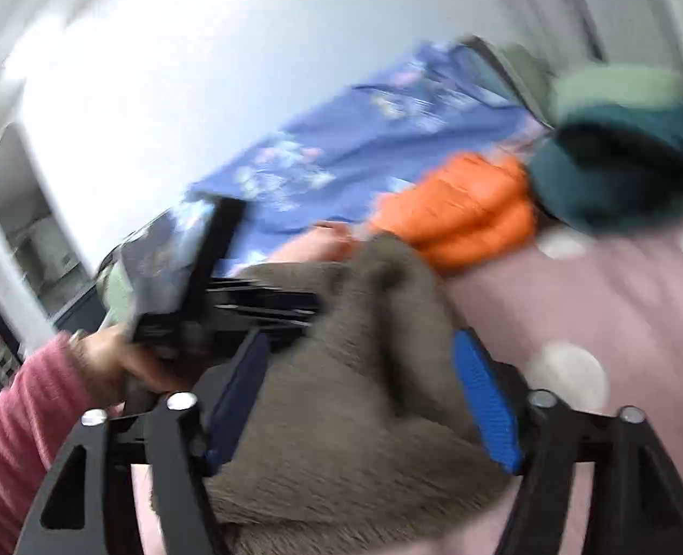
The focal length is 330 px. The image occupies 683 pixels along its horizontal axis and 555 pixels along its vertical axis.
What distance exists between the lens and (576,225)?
289 millimetres

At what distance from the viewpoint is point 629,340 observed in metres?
0.187

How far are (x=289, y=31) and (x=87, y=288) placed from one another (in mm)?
3117

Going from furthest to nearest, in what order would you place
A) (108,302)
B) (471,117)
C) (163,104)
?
(108,302)
(163,104)
(471,117)

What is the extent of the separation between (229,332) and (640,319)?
321mm

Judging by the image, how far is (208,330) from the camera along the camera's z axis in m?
0.214

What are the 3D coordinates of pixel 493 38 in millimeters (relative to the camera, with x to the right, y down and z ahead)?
(645, -1028, 1062)

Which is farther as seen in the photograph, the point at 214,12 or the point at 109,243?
the point at 109,243

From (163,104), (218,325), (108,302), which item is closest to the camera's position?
(218,325)

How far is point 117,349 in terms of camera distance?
0.686 ft

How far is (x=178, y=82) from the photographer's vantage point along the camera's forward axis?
121.8 centimetres

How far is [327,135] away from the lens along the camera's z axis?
1.147m

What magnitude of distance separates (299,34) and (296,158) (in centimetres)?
55.9

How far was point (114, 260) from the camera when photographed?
1.448 meters

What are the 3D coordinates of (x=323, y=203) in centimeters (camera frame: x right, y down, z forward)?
(-6.4, -26.0, 116.6)

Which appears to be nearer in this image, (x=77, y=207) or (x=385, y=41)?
(x=385, y=41)

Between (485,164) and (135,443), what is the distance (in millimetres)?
473

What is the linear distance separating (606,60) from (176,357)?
1.348 metres

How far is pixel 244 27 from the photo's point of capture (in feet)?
3.618

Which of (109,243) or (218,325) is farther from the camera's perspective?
(109,243)

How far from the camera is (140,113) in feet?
4.225

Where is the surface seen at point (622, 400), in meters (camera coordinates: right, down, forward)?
(0.192, 0.092, 0.160)

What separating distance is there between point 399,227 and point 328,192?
78.0 centimetres
